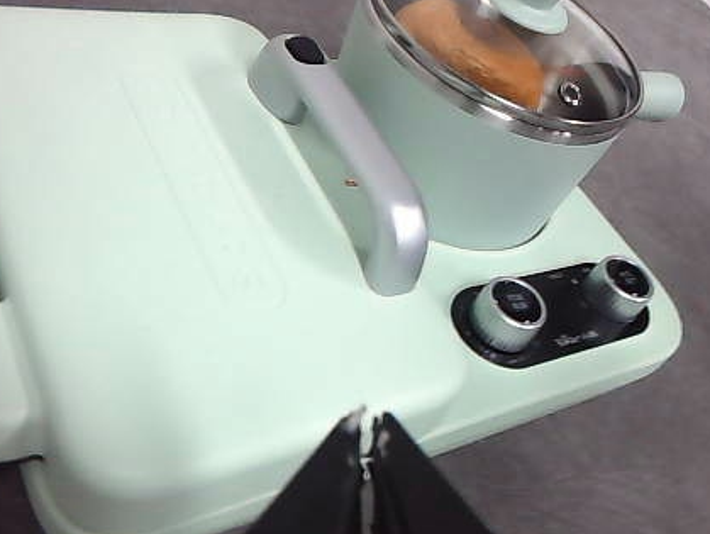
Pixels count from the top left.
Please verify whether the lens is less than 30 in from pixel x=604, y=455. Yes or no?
yes
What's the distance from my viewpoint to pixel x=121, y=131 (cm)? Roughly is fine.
34 cm
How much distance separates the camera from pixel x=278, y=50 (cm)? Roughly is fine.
36 cm
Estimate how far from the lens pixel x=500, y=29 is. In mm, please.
391 mm
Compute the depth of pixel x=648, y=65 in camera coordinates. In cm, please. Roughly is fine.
79 cm
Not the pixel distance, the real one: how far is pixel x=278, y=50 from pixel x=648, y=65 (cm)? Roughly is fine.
56 cm
